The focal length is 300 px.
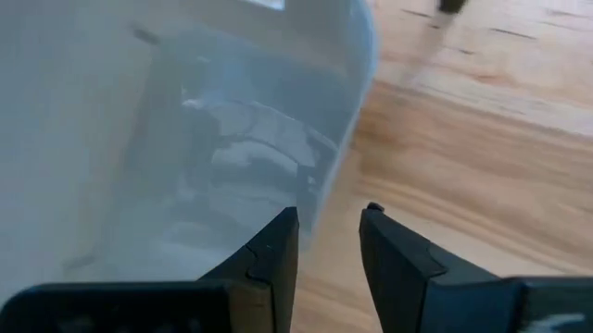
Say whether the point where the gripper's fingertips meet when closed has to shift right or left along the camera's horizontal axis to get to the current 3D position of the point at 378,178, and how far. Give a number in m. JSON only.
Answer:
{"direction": "right", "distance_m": 0.031}

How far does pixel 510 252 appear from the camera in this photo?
0.492ft

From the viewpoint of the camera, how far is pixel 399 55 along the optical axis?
0.16m

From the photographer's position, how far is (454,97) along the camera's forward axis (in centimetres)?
15.1

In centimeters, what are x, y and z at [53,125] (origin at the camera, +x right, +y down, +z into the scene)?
(-16.7, -2.9, 20.0)

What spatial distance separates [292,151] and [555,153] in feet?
0.43

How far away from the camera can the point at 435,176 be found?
0.509 feet

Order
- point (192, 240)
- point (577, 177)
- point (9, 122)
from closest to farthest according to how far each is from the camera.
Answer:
1. point (577, 177)
2. point (192, 240)
3. point (9, 122)

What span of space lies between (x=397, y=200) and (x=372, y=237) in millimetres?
77

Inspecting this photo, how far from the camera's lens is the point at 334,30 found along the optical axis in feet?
0.53

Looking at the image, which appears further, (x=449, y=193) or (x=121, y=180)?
(x=121, y=180)

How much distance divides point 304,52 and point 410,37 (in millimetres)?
55

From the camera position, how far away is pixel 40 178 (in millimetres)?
204

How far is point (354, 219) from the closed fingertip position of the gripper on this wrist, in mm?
59

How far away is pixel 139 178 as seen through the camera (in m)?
0.19

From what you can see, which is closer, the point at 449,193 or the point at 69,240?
the point at 449,193

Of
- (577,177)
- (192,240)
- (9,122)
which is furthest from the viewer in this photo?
(9,122)

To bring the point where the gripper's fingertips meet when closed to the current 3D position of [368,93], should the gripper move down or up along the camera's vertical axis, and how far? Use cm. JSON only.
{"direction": "up", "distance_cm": 5.8}

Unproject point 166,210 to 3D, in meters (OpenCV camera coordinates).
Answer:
(-0.084, 0.026, 0.186)

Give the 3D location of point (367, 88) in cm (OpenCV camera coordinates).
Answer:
(3.5, -4.2, 15.9)

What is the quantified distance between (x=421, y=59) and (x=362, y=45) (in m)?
0.03

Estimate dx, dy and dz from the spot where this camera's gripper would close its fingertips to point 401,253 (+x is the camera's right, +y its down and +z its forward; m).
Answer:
(0.013, 0.002, -0.038)

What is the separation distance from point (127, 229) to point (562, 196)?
24.5 cm

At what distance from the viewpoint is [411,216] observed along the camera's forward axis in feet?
0.52

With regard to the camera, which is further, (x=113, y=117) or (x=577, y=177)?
(x=113, y=117)

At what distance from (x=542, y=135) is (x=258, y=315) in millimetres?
163

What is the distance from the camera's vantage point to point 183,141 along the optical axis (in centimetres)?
18.1
